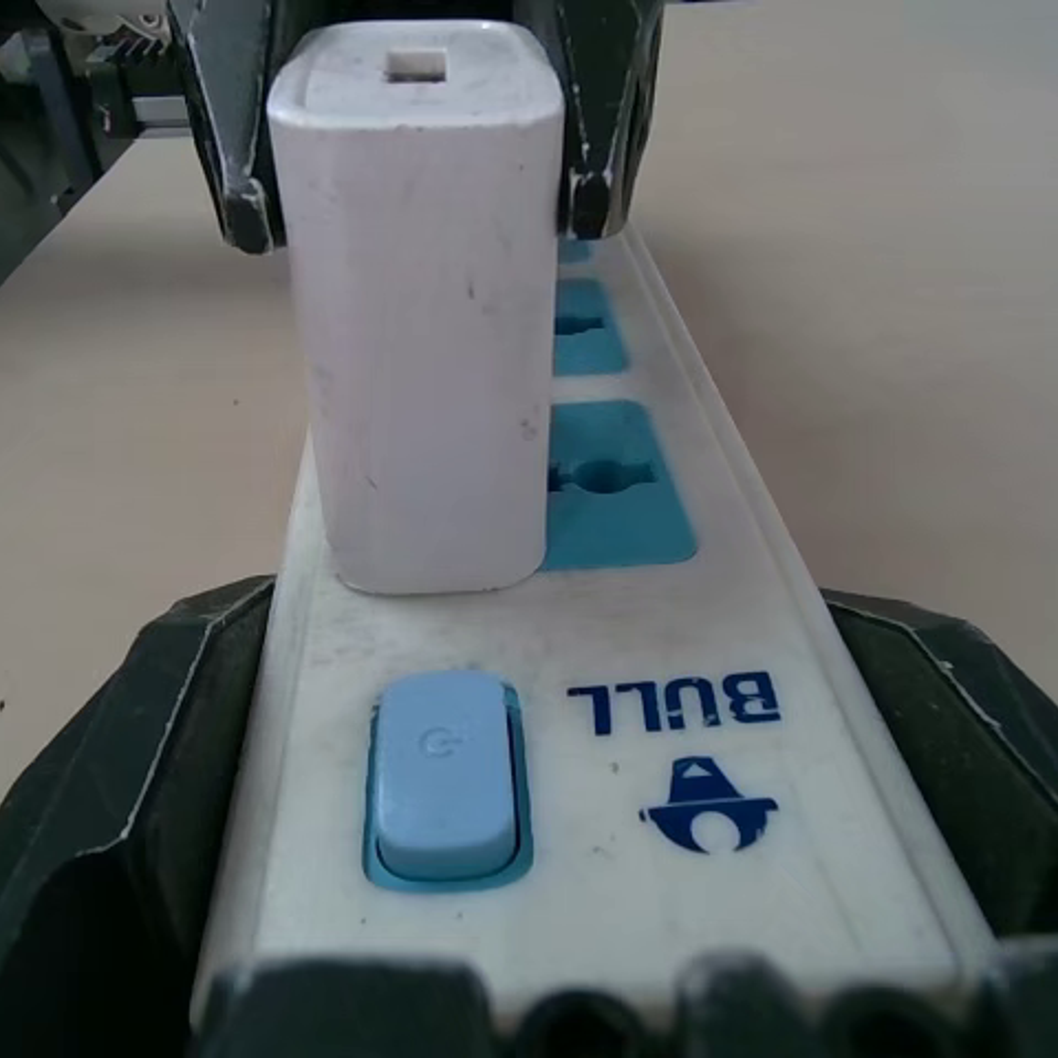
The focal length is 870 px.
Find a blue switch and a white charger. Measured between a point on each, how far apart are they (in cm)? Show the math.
Blue switch: pixel (444, 770), depth ≈ 7.0 cm
White charger: pixel (417, 309), depth ≈ 7.3 cm
Gap across the image ≈ 3.8 cm
Depth gap = 7.3 − 7.0 = 0.3 cm
Distance = √(gap across the image² + depth gap²) = √(3.8² + 0.3²) = 3.8 cm
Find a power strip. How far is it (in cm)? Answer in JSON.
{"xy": [657, 726], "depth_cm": 7.5}
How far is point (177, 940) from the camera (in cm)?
6.3
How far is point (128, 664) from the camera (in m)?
0.076
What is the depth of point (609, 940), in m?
0.063
